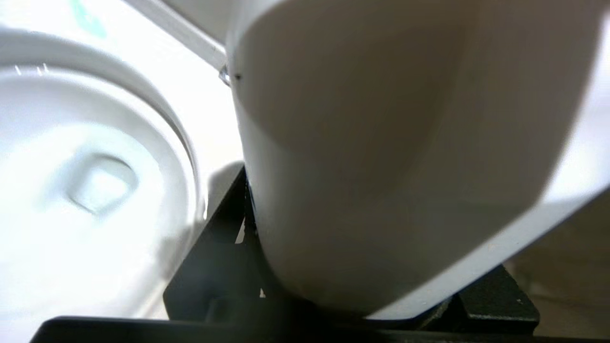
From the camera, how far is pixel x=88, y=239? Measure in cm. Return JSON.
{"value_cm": 38}
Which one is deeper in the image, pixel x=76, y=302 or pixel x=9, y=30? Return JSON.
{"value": "pixel x=76, y=302"}
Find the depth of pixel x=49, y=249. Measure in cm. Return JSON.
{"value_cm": 36}
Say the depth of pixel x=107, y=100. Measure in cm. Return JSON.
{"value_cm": 34}
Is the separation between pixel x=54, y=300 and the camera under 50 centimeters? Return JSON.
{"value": true}
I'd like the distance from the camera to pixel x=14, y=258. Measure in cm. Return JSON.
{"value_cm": 34}
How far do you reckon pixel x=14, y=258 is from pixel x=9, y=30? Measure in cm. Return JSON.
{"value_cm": 25}
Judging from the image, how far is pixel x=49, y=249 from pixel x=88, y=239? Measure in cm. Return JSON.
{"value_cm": 4}
